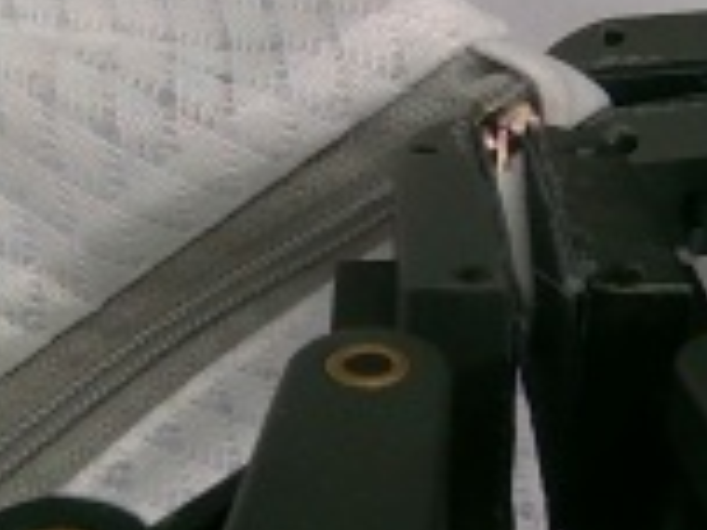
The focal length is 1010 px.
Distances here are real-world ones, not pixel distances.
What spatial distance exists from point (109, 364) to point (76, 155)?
0.028m

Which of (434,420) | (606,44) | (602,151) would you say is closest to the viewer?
(434,420)

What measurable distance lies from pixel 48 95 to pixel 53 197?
0.065ft

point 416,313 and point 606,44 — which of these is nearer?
point 416,313

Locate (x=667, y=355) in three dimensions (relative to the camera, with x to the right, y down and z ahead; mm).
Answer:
(24, 7, 77)

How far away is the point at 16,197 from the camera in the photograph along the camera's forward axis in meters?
0.125

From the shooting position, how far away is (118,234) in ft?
0.398

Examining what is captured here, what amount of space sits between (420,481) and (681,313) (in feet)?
0.087

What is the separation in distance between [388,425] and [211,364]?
0.059m

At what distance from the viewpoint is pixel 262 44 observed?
6.13 inches

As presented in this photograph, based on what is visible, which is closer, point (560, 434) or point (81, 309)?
point (560, 434)

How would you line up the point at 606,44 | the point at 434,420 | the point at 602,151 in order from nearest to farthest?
the point at 434,420 < the point at 602,151 < the point at 606,44

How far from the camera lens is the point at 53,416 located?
10.9 centimetres

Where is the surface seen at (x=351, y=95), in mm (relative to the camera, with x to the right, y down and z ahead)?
(0, -22, 130)

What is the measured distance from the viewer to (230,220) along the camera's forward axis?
0.416 feet

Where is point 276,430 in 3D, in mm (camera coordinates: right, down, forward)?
(-5, 11, 67)

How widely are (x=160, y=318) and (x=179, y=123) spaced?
0.025 meters

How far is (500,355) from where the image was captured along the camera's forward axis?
0.264ft

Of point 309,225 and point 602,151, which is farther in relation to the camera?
point 309,225

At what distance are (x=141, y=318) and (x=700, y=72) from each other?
7.6 centimetres

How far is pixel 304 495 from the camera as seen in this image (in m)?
0.062

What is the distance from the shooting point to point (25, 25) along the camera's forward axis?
145mm

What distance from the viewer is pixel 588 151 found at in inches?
3.84
